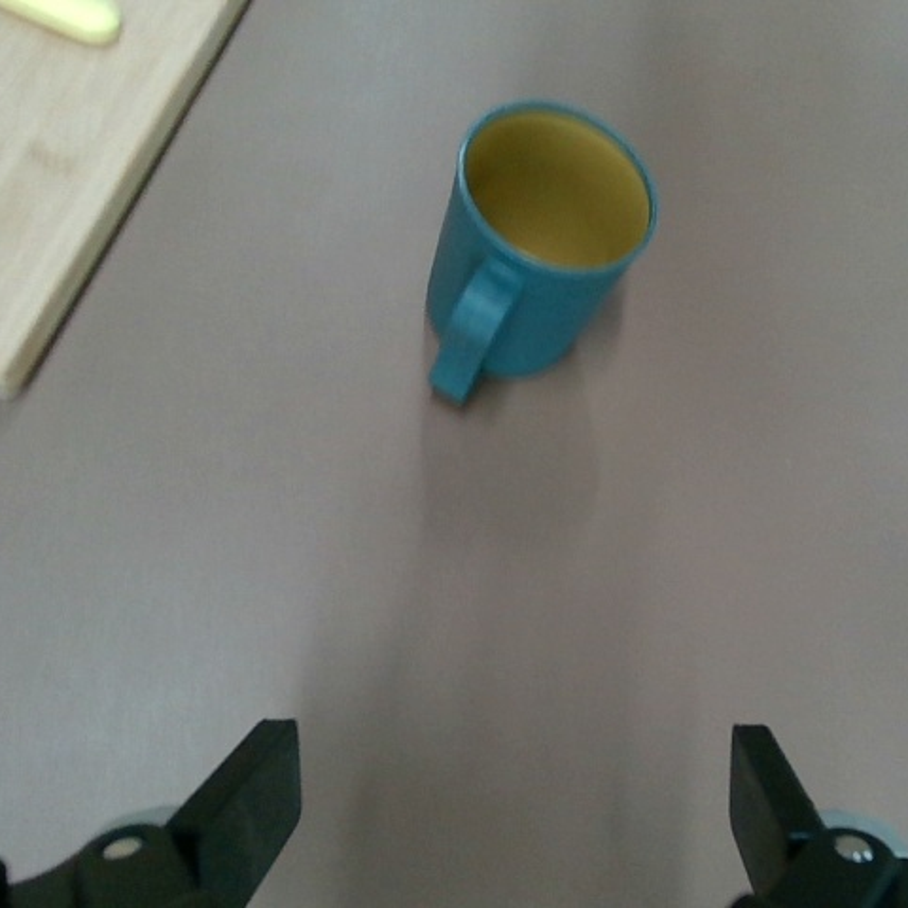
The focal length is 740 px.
If the robot picked up the cup, it would carry it to the cutting board seen at (63,123) by moving it to the left in the frame.
Gripper direction (vertical, image) to get closer to the cutting board seen at (63,123): up.
